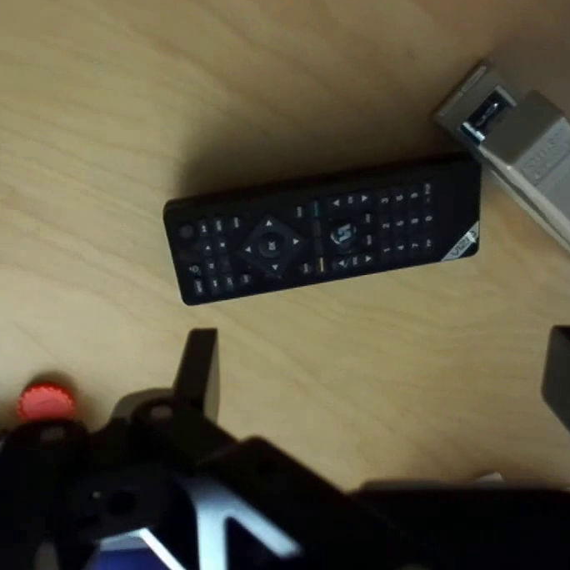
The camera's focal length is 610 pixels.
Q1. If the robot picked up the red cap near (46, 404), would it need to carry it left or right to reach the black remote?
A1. Right.

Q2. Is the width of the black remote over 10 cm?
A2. No.

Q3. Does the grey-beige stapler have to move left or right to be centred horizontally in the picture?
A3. Left.

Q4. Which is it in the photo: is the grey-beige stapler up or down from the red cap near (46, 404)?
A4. Up.

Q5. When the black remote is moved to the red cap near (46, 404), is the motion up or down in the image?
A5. Down.

